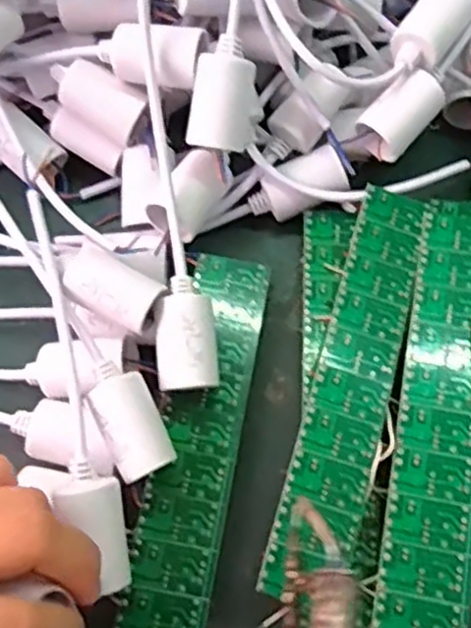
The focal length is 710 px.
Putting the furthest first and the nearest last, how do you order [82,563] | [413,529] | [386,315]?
[386,315]
[413,529]
[82,563]

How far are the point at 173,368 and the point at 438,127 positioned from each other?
21.6 cm

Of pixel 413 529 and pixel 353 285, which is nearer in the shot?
pixel 413 529

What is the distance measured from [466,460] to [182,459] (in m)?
0.130

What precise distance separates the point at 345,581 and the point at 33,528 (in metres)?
0.105

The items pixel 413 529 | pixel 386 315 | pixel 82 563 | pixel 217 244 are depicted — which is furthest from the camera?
pixel 217 244

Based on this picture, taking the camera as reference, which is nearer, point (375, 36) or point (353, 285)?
point (353, 285)

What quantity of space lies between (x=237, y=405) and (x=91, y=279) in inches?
3.63

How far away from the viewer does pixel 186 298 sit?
0.331 meters

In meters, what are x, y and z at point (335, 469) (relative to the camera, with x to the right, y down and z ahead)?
(0.045, 0.069, 0.316)

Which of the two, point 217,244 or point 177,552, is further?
point 217,244

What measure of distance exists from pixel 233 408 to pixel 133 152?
0.146m

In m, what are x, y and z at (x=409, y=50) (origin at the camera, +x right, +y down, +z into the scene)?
(0.089, -0.135, 0.355)

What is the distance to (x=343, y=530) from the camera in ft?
1.004

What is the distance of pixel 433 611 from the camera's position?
0.297 metres

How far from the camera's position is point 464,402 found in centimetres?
32.6

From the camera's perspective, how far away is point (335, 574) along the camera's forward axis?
0.221m

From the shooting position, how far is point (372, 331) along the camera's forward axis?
34.0 centimetres

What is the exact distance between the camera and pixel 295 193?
0.377m

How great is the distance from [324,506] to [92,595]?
0.333ft

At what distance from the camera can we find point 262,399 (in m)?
0.360

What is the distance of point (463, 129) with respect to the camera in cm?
40.4

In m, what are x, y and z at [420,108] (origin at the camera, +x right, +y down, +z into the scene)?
(0.097, -0.107, 0.363)
